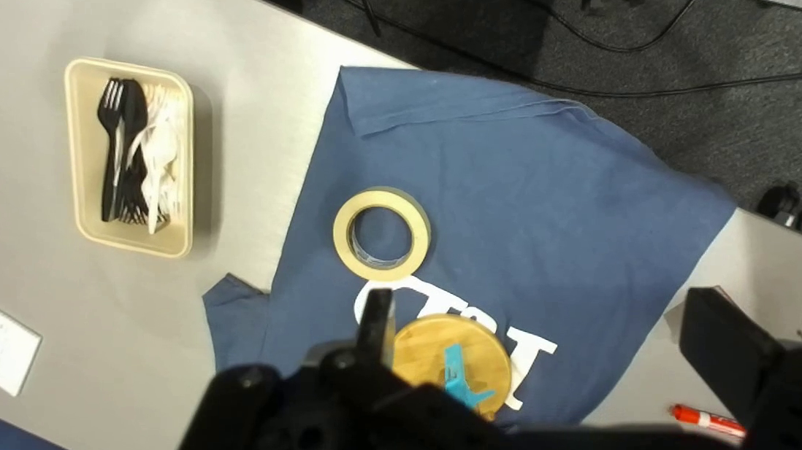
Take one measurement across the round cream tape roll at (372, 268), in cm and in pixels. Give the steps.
True size ≈ 11.6 cm
Opposite edges: (333, 234), (429, 234)
Size in the image = 429 − 333 = 96 px
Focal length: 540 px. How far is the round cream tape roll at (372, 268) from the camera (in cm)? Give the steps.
Distance from the camera = focal length × true size / size in the image = 540 × 11.6 / 96 = 65.2 cm
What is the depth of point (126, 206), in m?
0.70
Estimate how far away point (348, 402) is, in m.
0.10
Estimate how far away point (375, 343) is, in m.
0.13
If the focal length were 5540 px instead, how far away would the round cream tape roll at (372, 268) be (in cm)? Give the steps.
Distance from the camera = focal length × true size / size in the image = 5540 × 11.6 / 96 = 669.4 cm
